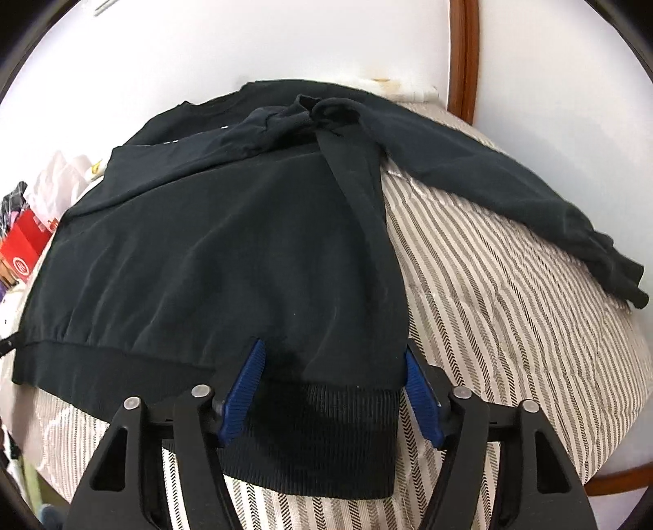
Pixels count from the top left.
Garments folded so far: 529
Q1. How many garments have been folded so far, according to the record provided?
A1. 529 garments

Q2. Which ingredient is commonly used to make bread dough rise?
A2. Yeast

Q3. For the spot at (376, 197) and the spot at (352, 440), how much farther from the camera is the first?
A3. approx. 9.3 centimetres

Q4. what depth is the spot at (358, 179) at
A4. approx. 18.3 centimetres

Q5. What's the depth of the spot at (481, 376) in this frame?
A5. approx. 10.3 centimetres

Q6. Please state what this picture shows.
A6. The picture shows a dark sweatshirt lying partly folded on a striped cover, with a black gripper with blue pads in the foreground.

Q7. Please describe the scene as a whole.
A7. A dark long-sleeved garment lies on a beige striped cover, with one sleeve extending to the right. Black gripper jaws with blue pads reach in from the bottom of the view. Pale walls and a strip of brown wood are visible behind, and a red item and a white plastic bag are at the left.

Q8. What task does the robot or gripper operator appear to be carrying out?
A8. Folding a garment

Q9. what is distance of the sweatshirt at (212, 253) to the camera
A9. approx. 14.8 centimetres

